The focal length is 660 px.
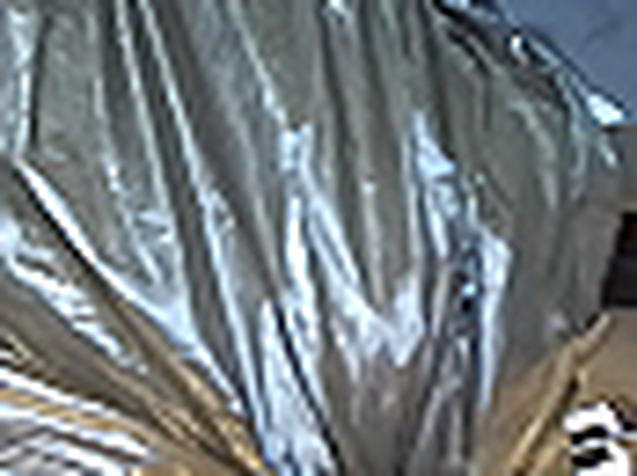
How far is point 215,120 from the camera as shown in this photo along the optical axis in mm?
132

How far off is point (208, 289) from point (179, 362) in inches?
0.56

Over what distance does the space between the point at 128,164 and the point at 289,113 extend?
0.034 meters

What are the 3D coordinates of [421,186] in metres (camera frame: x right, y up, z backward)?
(0.020, 0.010, -0.134)

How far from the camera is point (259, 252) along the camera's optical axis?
124 mm

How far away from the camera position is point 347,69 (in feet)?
0.456

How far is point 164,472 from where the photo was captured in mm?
127

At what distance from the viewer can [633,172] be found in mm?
221

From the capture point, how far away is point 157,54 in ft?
0.440

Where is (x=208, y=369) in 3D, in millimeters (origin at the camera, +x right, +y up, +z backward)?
(-20, -24, -120)

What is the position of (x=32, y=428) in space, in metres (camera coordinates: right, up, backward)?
(-0.054, -0.036, -0.121)

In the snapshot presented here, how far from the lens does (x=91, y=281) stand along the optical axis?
124 mm

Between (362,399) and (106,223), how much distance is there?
0.200 ft

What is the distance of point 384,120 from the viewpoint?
0.137 metres

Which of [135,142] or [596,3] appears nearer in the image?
[135,142]

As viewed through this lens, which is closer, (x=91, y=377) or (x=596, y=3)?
(x=91, y=377)

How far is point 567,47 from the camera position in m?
0.532

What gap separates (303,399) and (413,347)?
0.024 m

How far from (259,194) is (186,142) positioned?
19 millimetres

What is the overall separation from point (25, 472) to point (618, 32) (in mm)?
559
